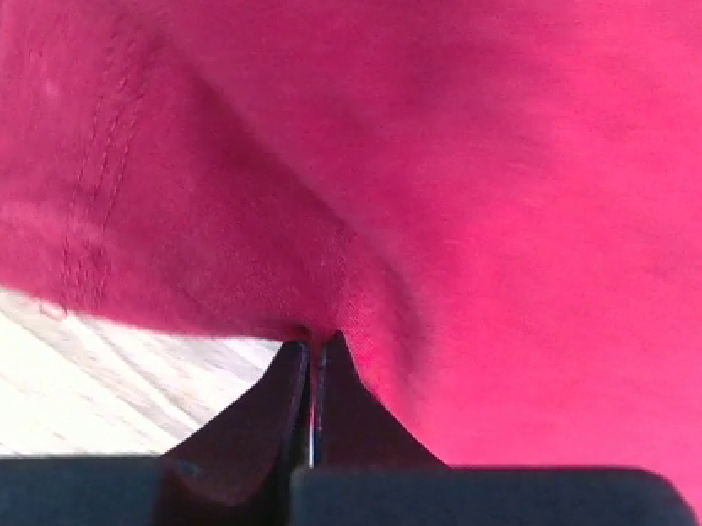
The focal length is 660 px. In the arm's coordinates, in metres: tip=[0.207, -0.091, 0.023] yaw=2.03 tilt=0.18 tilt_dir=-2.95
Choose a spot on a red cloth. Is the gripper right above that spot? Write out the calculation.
Red cloth: at (520, 120)
Going straight down, the gripper lands at: (314, 325)
Offset right in the picture ≈ 0.041 m
Offset up in the picture ≈ 0.050 m
Picture right, in the arm's axes = (cos(yaw), sin(yaw)) = (cos(2.03), sin(2.03)) = (-0.443, 0.896)
Picture up, in the arm's axes = (-sin(yaw), cos(yaw)) = (-0.896, -0.443)
Move = offset right × picture right + offset up × picture up = 0.041 × (-0.443, 0.896) + 0.050 × (-0.896, -0.443) = (-0.063, 0.015) m
Goal = tip + move = (0.207, -0.091) + (-0.063, 0.015) = (0.144, -0.076) m
Length of the move = √((-0.063)² + 0.015²) = 0.065 m
Lined up (within 0.02 m)? 0.065 ≥ 0.02, so no
